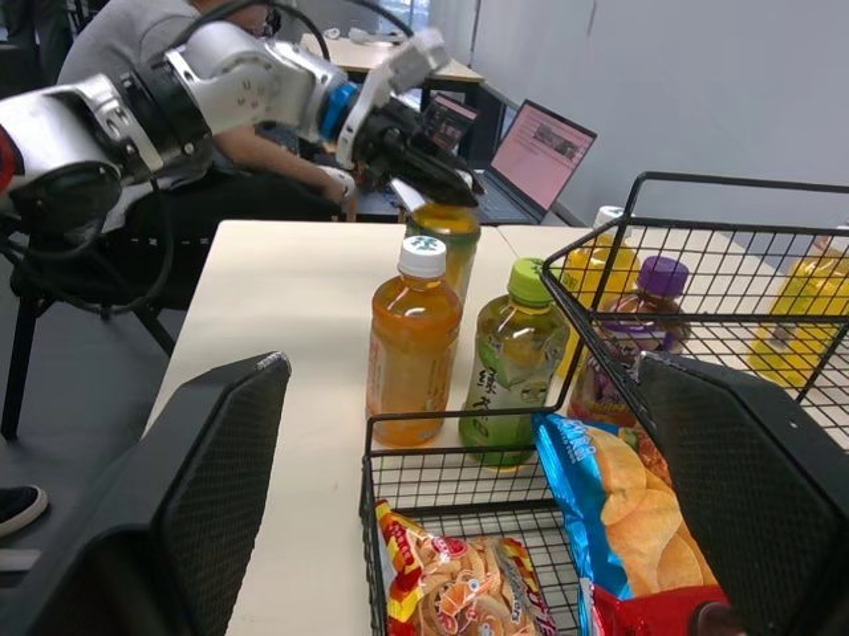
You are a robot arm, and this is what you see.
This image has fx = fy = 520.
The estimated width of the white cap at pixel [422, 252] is 29 millimeters.
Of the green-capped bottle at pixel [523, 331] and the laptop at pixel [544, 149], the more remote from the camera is the laptop.
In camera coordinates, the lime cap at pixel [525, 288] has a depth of 312 millimeters.
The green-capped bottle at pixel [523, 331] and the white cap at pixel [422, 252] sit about 79 millimeters from each other.
